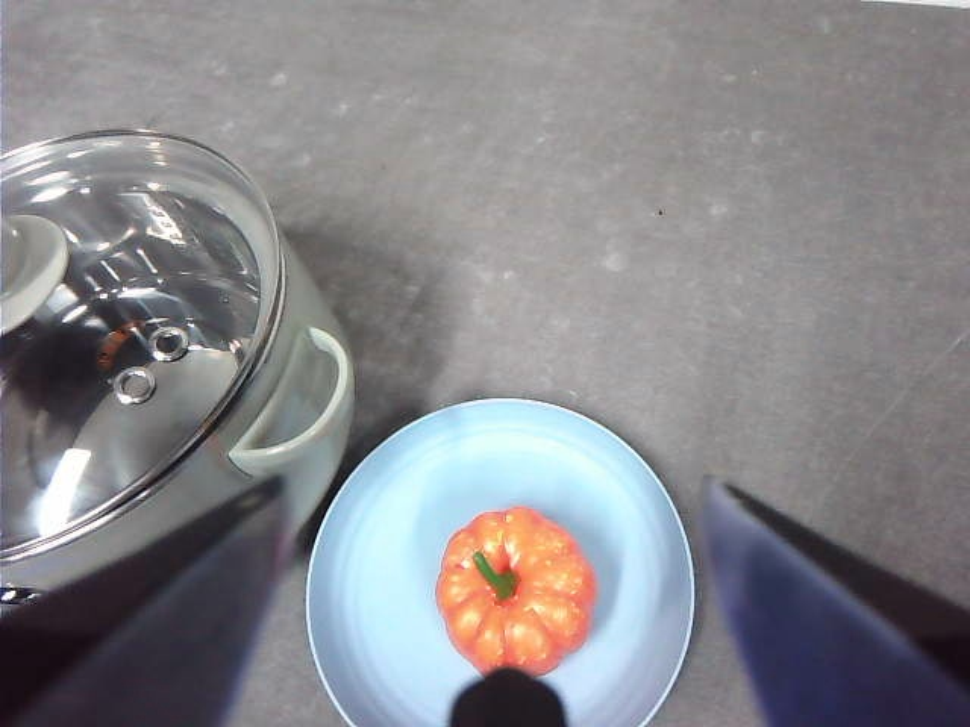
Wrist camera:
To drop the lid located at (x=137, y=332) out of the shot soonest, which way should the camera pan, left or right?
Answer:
Right
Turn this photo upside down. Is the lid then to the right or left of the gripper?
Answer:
Right
